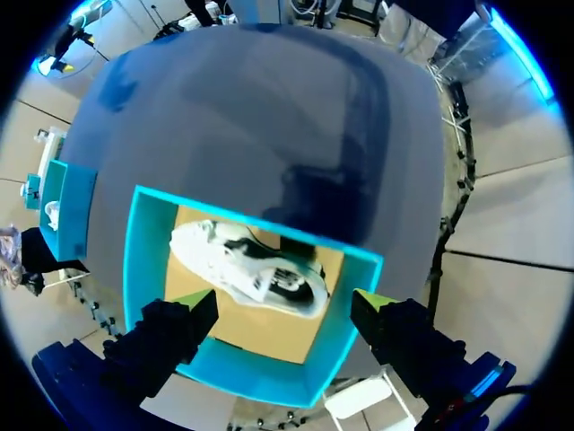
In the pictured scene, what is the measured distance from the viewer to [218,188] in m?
0.365

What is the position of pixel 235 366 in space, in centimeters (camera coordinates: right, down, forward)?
(-10.0, 29.2, 28.5)

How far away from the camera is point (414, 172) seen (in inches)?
14.14

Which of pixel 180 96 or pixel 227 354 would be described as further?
pixel 180 96

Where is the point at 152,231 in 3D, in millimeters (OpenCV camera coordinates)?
(-243, 21, 283)

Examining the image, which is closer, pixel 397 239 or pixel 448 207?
pixel 397 239

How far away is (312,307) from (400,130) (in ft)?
1.417

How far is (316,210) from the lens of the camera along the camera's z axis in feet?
1.183

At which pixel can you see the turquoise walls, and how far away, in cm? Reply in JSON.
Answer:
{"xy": [260, 382], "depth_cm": 26.1}

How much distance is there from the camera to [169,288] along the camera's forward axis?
1.166ft

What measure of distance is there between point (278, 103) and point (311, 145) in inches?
5.07

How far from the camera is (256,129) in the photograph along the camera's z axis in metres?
0.367

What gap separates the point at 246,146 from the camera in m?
0.366

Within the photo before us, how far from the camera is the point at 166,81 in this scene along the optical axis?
0.378m

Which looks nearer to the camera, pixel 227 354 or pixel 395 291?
pixel 227 354

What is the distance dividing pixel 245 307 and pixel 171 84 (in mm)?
629

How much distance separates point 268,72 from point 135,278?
540 mm

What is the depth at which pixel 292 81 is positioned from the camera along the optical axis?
36.9cm
